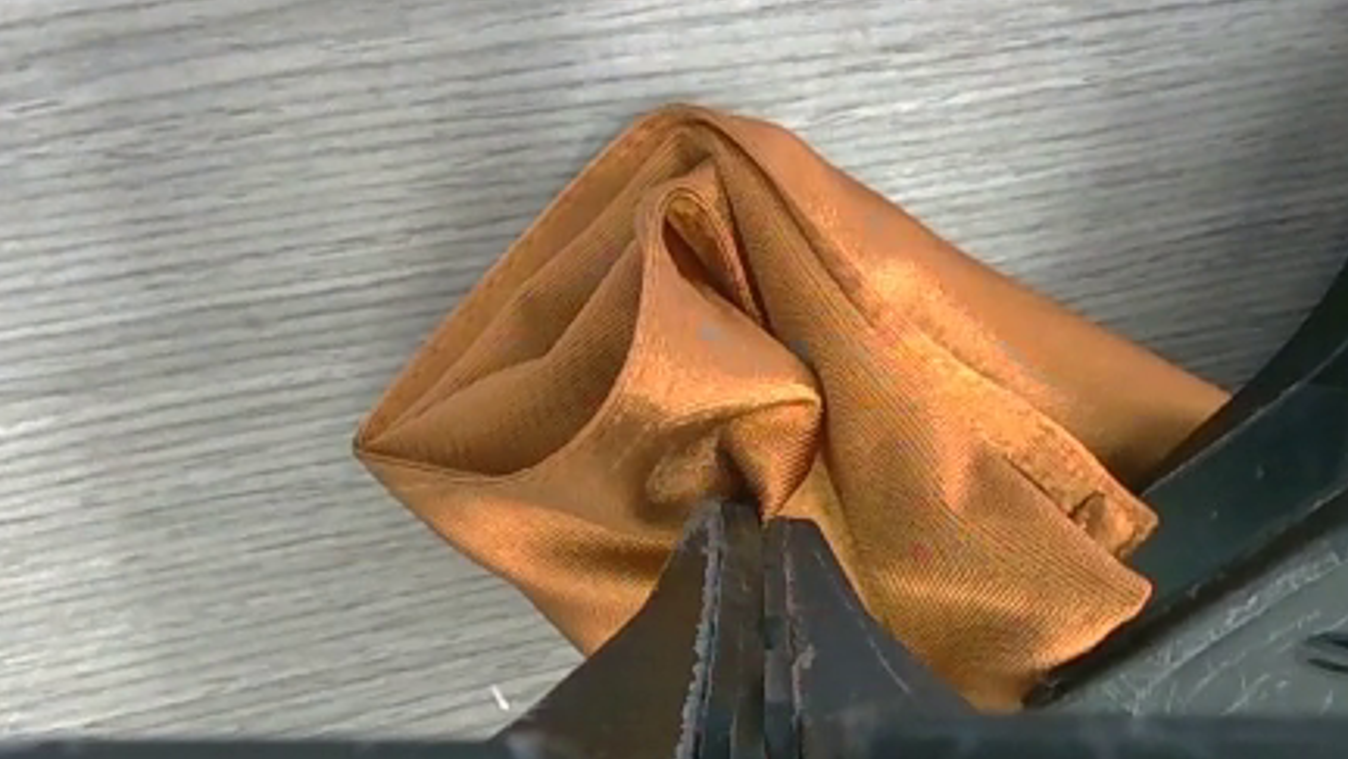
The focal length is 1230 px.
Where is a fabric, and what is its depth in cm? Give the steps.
Location: (725, 320)
Edges: (490, 273), (1100, 639)
Apparent size = √((1100 − 490)² + (639 − 273)²) = 711 px
Real size ≈ 9.1 cm
Depth = focal length × real size / apparent size = 1230 × 9.1 / 711 = 15.7 cm
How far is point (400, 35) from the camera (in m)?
0.161
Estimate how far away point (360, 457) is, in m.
0.160
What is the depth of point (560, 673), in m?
0.177
